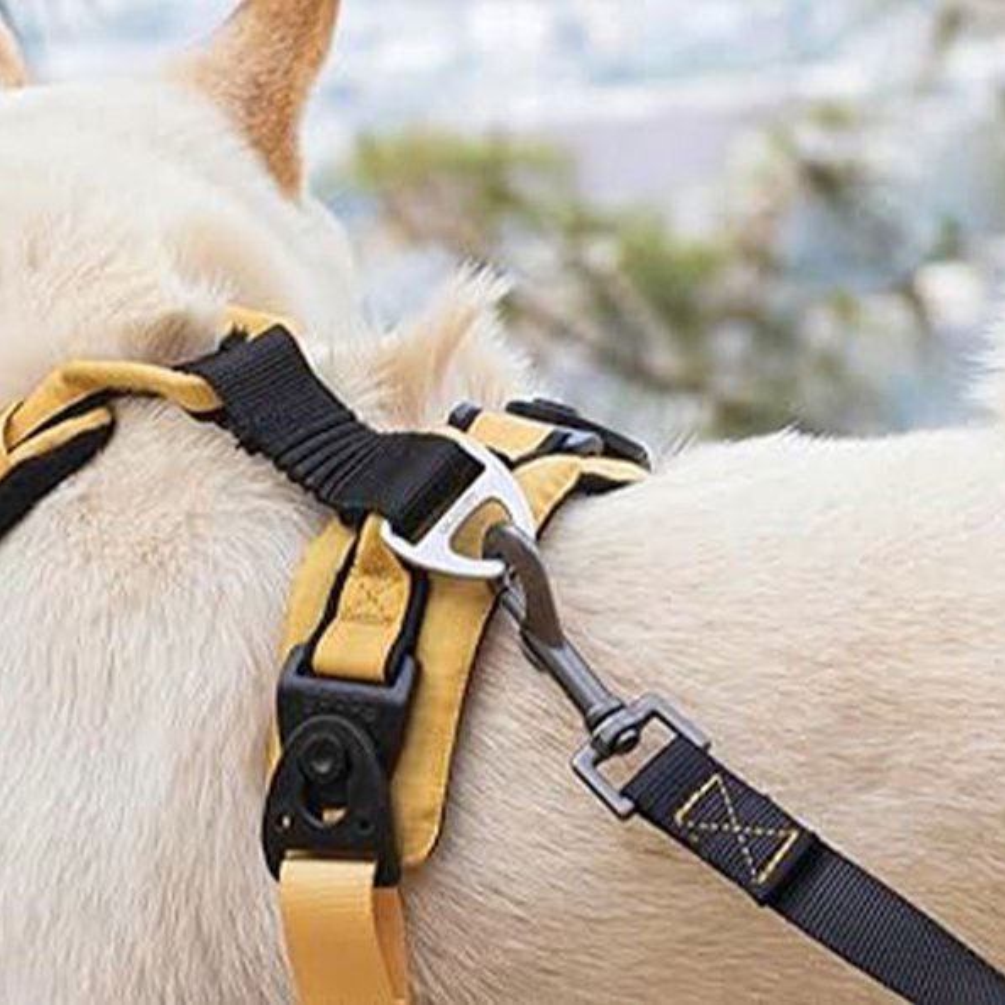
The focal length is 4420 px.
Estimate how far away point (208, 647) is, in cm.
98.8
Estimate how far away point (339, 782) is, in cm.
95.3
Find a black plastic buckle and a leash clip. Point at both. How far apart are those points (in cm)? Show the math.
Black plastic buckle: pixel (337, 767), depth: about 95.2 cm
Leash clip: pixel (579, 670), depth: about 96.2 cm
Gap in the image plane: about 5.5 cm
Depth gap = 96.2 - 95.2 = 1.0 cm
Distance = sqrt(gap in the image plane^2 + depth gap^2) = sqrt(5.5^2 + 1.0^2) = 5.6 cm
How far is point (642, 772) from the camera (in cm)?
94.7
